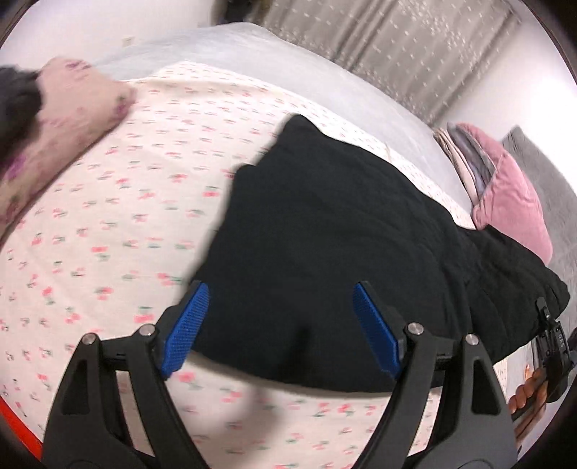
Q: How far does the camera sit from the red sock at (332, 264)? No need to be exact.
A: Not in frame.
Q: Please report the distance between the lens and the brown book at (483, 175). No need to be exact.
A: Not in frame.
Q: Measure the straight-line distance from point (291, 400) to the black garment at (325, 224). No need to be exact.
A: 0.19 m.
